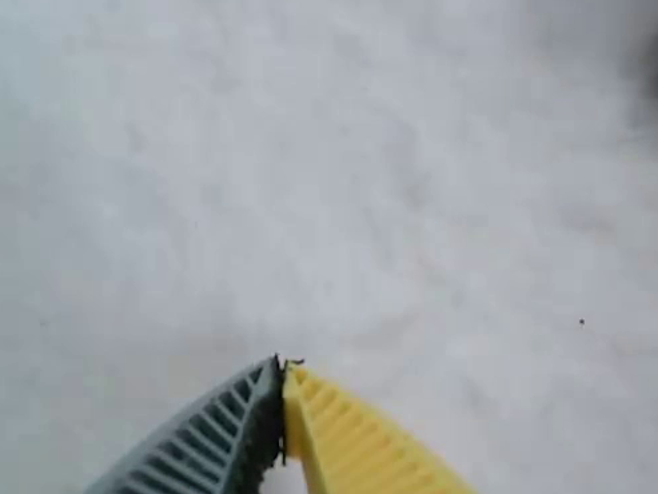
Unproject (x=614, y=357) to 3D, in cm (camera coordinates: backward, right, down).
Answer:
(-15.0, 7.1, 2.7)

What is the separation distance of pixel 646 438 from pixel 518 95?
93 mm

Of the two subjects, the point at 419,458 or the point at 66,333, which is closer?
the point at 419,458

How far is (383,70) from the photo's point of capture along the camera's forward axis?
0.564 feet

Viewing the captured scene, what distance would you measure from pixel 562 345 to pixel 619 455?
0.029m

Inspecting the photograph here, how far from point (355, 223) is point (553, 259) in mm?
52

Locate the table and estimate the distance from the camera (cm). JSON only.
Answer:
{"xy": [159, 150], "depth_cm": 17.5}

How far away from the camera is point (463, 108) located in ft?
0.548

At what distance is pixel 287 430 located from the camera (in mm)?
121

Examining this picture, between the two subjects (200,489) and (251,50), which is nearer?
(200,489)

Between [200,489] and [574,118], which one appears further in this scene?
[574,118]

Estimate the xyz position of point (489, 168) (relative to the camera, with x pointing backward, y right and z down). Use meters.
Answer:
(-0.163, 0.043, -0.021)

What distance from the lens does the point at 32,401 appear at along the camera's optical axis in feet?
0.542

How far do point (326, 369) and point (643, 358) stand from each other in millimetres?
79

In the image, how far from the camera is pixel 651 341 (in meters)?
0.150

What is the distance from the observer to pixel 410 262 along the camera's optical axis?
0.527ft

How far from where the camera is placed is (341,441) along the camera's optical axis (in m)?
0.107

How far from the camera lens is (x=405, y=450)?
0.103 m
